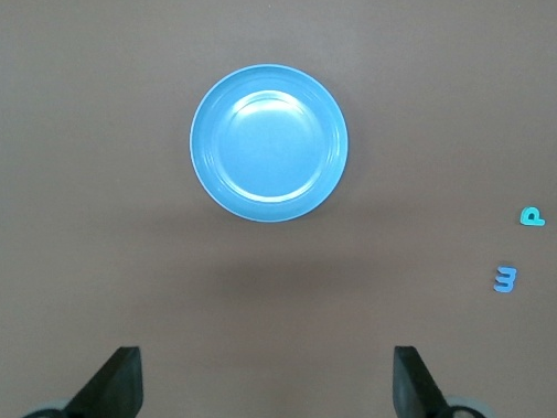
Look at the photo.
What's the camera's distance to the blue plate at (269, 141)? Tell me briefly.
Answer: I'd say 552 mm.
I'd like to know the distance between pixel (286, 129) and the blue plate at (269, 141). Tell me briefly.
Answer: It comes to 26 mm.
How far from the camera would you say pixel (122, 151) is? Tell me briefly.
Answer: Estimated at 561 mm.
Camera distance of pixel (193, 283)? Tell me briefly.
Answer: Somewhere near 598 mm.
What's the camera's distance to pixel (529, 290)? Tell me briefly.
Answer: 597 mm.
